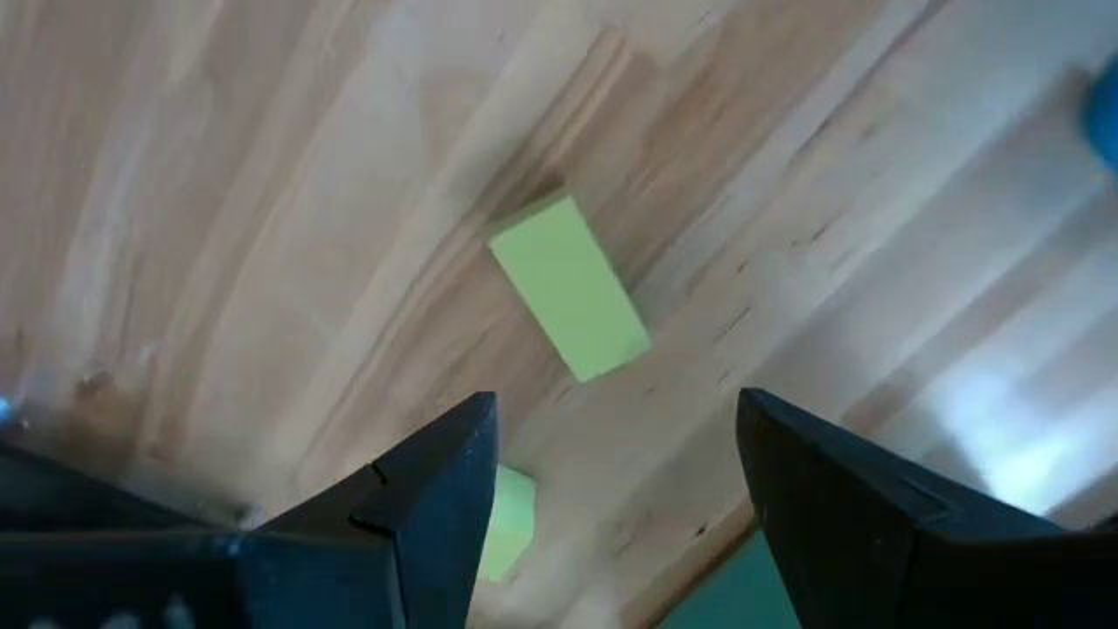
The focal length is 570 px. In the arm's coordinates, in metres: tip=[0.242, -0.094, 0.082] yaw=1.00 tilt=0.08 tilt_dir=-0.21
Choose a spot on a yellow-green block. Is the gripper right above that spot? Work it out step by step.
Yellow-green block: at (545, 247)
Spot straight below the gripper: (596, 270)
Gap right in the image ≈ -0.017 m
Gap up in the image ≈ 0.007 m
Image right, in the arm's axes = (cos(yaw), sin(yaw)) = (cos(1.00), sin(1.00)) = (0.540, 0.841)
Image up, in the arm's axes = (-sin(yaw), cos(yaw)) = (-0.841, 0.540)
Move = gap right × image right + gap up × image up = -0.017 × (0.540, 0.841) + 0.007 × (-0.841, 0.540) = (-0.015, -0.011) m
Goal = tip + move = (0.242, -0.094) + (-0.015, -0.011) = (0.227, -0.105) m
Length of the move = √((-0.015)² + (-0.011)²) = 0.019 m
Lined up (within 0.02 m)? 0.019 < 0.02, so yes
